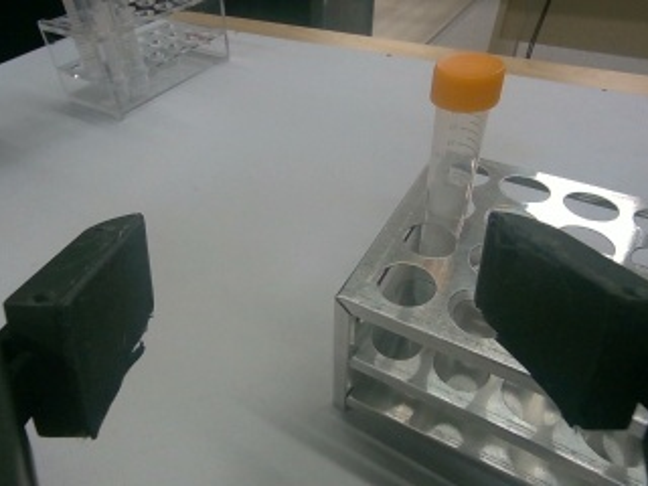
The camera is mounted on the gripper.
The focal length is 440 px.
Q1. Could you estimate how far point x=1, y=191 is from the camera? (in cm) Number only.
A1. 30.1

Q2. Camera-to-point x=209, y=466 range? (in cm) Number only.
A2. 17.2

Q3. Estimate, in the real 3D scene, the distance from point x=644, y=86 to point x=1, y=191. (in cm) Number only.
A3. 58.0

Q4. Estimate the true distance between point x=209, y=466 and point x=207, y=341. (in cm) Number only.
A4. 6.0

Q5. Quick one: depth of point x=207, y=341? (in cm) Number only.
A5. 21.4

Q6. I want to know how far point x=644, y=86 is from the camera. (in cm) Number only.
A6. 45.6

